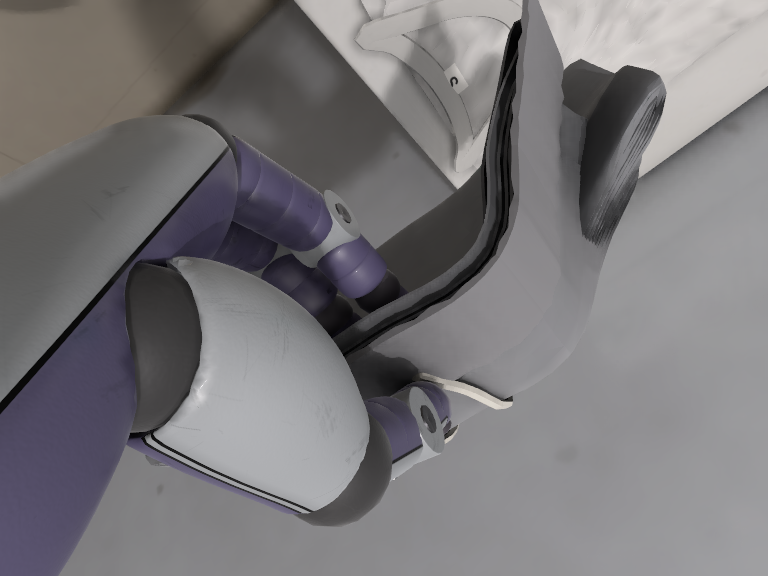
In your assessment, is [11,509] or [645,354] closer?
[11,509]

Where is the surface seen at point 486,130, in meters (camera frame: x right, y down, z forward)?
(0.079, -0.122, 0.452)

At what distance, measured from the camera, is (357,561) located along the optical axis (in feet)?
1.95

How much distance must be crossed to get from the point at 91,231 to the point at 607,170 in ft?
0.59

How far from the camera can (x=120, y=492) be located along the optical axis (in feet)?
2.73

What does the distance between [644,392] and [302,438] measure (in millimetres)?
484

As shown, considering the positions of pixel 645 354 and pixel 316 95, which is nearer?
pixel 645 354

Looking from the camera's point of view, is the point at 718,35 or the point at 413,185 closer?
the point at 718,35

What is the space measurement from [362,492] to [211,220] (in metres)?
0.06

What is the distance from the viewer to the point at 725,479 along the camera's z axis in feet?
1.49

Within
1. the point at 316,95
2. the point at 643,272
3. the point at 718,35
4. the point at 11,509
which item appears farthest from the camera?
the point at 316,95

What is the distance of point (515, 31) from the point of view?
20.9cm

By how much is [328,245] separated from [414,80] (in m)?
0.27

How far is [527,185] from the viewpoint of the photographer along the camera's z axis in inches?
6.55

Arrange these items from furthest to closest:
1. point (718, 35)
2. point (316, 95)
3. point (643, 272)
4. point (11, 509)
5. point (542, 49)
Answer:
point (316, 95) > point (643, 272) > point (718, 35) > point (542, 49) > point (11, 509)

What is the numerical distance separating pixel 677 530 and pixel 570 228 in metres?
0.36

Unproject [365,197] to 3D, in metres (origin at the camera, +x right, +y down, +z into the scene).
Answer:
(-0.025, -0.123, 0.793)

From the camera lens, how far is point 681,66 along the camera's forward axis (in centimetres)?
46.7

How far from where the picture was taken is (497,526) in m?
0.53

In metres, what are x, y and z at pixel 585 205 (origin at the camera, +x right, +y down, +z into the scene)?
(0.074, -0.030, 0.214)

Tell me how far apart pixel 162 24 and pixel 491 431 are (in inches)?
38.43

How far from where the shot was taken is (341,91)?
36.01 inches

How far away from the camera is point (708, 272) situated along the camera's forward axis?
20.39 inches
